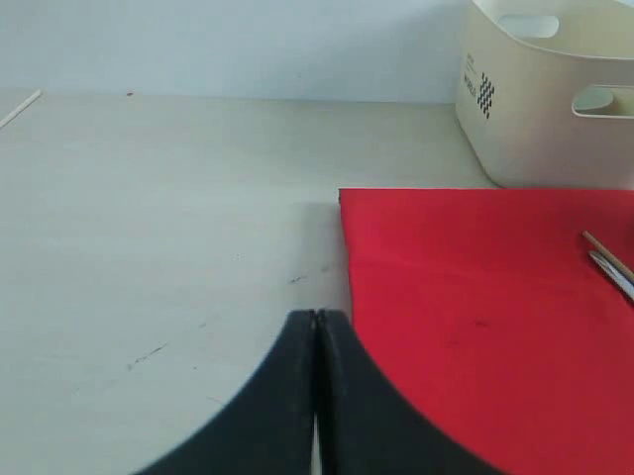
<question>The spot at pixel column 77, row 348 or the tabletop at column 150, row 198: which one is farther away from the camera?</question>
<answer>The tabletop at column 150, row 198.</answer>
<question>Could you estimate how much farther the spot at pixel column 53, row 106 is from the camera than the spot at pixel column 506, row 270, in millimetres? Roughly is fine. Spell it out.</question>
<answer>Two hundred fifty-four millimetres.</answer>
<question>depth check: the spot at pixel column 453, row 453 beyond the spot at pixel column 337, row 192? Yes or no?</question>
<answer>No.</answer>
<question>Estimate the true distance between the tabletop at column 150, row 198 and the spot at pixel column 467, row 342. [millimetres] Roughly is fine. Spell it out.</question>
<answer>Three hundred eleven millimetres.</answer>
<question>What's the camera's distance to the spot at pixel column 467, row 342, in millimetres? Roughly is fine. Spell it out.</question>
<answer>Three hundred twenty-two millimetres.</answer>
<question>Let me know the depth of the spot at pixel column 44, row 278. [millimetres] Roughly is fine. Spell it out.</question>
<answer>Three hundred seventy-six millimetres.</answer>
